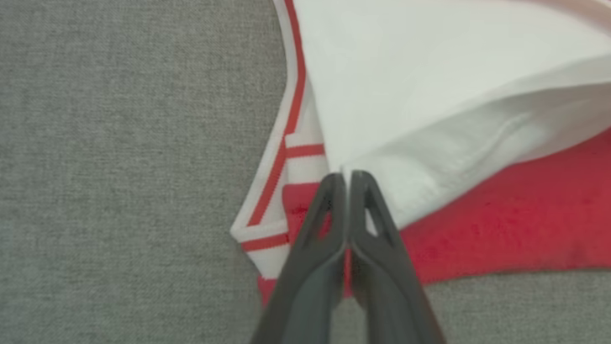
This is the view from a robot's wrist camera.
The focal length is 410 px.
the white sleeve at (437, 75) z-depth ... 14.1 centimetres
the surface at (176, 240) distance from the surface at (186, 61) ... 6.8 centimetres
the surface at (200, 314) range from camera ... 14.1 centimetres
